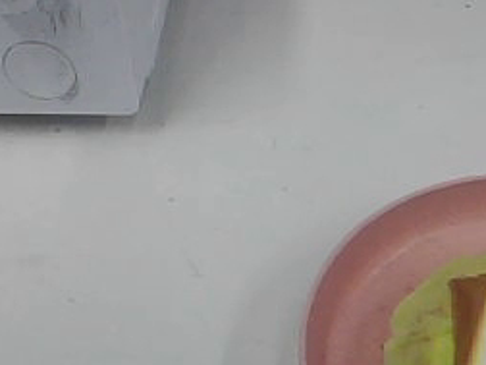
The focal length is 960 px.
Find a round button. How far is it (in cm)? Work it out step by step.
Pixel: (39, 68)
Opposite edges: (4, 71), (74, 71)
Size in pixels = 74 - 4 = 70 px
True size ≈ 3.5 cm
Depth = focal length * true size / size in pixels = 960 * 3.5 / 70 = 48.0 cm
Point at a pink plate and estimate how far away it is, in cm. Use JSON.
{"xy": [467, 217], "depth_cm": 46.5}
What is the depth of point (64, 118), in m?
0.536
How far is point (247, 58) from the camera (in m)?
0.572
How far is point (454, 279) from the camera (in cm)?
42.5
